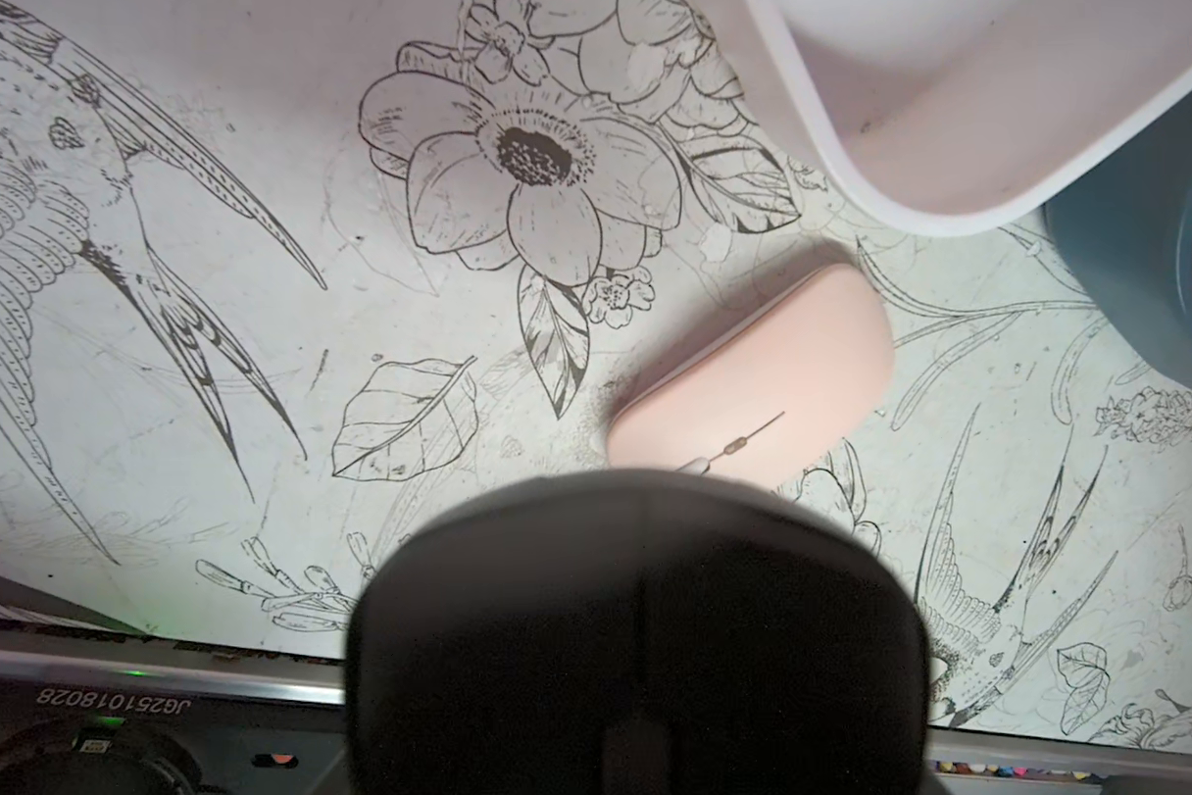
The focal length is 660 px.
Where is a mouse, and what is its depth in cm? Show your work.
Position in the image: (789, 380)
Edges: (715, 340), (807, 466)
Apparent size = √((807 − 715)² + (466 − 340)²) = 156 px
Physical size ≈ 5.6 cm
Depth = focal length × physical size ÷ apparent size = 660 × 5.6 ÷ 156 = 23.7 cm
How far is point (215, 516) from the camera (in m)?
0.218
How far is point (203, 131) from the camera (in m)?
0.181
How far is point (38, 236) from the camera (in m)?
0.181
